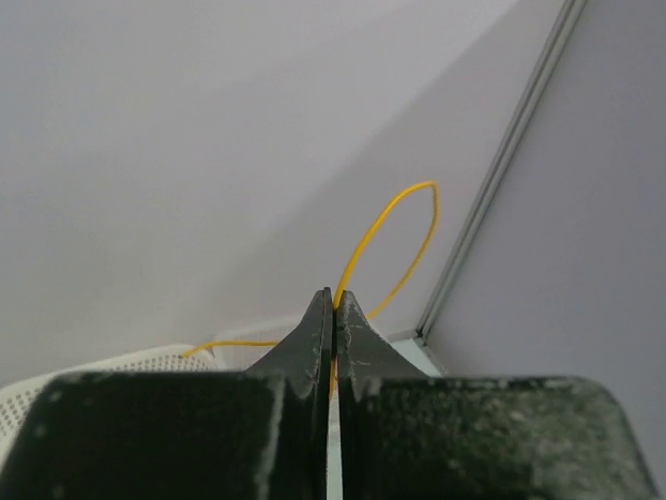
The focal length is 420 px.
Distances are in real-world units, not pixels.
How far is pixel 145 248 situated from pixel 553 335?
0.766 metres

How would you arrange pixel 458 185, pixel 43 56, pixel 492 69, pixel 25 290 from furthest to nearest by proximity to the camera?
pixel 458 185, pixel 492 69, pixel 25 290, pixel 43 56

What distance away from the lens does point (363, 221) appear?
814mm

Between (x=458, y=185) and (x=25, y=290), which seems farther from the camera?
(x=458, y=185)

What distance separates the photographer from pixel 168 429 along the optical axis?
0.032 meters

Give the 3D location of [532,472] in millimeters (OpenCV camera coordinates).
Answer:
(14, 16, 29)

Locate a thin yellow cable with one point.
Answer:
(434, 210)

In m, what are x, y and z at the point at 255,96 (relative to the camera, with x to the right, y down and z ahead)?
(-0.108, -0.213, 0.582)

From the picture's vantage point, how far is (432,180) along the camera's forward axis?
833mm

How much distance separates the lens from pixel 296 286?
2.737 ft

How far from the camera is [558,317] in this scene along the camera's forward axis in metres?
0.807

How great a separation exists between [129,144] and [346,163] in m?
0.336

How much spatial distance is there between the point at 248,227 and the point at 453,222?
481 millimetres

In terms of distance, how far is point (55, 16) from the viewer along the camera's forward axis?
44.1 centimetres

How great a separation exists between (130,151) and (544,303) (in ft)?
2.573

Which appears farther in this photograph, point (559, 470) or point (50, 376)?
point (50, 376)

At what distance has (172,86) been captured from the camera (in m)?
0.528

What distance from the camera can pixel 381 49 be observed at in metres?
0.625
